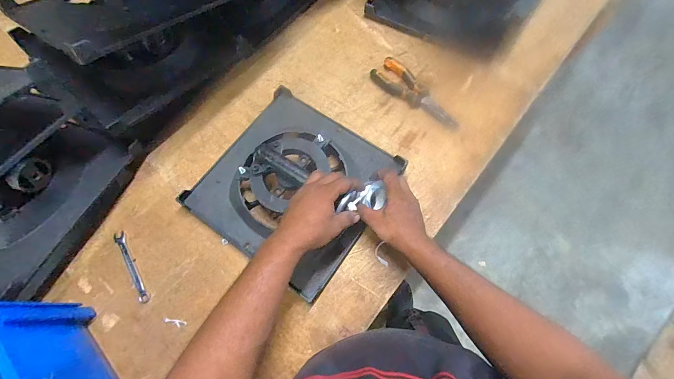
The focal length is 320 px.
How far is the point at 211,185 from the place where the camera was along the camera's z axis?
58.5 cm

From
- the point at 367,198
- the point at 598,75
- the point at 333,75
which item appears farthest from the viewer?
the point at 598,75

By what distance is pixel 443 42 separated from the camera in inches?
27.66

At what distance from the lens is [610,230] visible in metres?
1.441

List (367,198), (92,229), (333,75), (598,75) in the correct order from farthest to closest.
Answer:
(598,75), (333,75), (92,229), (367,198)

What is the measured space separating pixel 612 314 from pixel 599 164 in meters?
0.668

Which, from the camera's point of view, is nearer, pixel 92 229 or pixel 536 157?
pixel 92 229

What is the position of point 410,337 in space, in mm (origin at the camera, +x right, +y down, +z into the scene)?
(82, 166, 355)

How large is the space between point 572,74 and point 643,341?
1.262m

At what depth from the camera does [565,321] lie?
4.227 ft

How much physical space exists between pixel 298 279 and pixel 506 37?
644 millimetres

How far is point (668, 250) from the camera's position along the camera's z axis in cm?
141.1

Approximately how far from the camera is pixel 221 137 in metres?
0.639

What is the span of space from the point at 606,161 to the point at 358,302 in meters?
1.600

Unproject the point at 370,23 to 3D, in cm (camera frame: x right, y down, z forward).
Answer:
(7.6, -37.8, 72.4)

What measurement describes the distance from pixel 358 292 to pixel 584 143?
1.546 meters

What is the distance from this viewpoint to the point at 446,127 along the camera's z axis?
633 millimetres

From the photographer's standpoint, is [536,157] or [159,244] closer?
[159,244]

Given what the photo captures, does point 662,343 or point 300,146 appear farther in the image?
point 662,343

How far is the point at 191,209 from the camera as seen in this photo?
0.573 m

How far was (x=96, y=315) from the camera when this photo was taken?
1.743ft

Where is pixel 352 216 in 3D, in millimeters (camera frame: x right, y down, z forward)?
(24, 41, 475)

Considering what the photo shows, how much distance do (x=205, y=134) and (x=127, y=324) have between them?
36.3 cm
